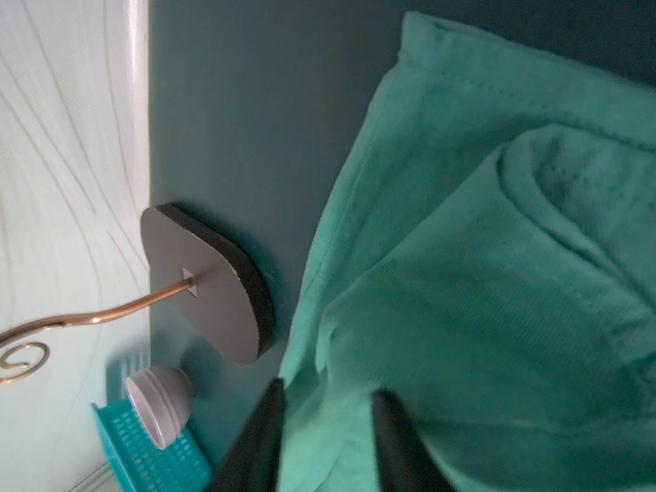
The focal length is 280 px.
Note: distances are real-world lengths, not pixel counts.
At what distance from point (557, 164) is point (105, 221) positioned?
434mm

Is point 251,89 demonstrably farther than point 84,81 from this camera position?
No

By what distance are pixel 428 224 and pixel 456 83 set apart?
0.168 feet

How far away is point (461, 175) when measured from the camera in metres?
0.114

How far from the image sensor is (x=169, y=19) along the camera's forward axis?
8.28 inches

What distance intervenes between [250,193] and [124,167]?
0.706 feet

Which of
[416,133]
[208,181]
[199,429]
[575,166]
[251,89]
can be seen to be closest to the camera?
[575,166]

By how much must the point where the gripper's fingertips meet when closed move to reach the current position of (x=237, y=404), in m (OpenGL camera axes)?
(-0.105, -0.128, -0.233)

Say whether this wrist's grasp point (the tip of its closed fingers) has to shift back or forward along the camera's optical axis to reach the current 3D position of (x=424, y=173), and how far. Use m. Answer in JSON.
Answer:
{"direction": "forward", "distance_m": 0.027}

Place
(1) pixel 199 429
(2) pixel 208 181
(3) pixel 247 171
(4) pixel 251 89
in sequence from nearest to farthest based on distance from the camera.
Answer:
1. (4) pixel 251 89
2. (3) pixel 247 171
3. (2) pixel 208 181
4. (1) pixel 199 429

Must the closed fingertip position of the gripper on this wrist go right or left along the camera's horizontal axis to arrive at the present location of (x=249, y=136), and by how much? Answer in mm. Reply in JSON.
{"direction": "left", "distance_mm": 53}

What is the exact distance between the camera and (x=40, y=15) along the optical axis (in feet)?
0.676

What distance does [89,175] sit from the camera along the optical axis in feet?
0.966

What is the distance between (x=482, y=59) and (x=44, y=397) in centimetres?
69.5

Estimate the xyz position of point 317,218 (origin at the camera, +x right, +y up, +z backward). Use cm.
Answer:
(-0.7, 1.6, -17.7)

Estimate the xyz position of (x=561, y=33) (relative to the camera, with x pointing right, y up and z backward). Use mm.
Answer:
(78, 66, -95)

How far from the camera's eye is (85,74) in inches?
9.62

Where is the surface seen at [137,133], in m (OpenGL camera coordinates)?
(-0.208, 0.115, -0.291)

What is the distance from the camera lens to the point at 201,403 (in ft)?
1.326

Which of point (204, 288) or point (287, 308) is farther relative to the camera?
point (204, 288)

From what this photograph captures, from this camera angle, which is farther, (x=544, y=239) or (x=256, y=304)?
(x=256, y=304)

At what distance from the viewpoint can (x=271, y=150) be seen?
0.184 meters

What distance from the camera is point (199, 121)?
222 mm

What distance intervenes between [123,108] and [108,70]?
0.110 feet

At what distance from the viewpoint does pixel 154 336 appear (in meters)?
0.459

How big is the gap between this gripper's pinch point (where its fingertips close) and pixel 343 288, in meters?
0.064

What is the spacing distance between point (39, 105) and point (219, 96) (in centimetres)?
18.3
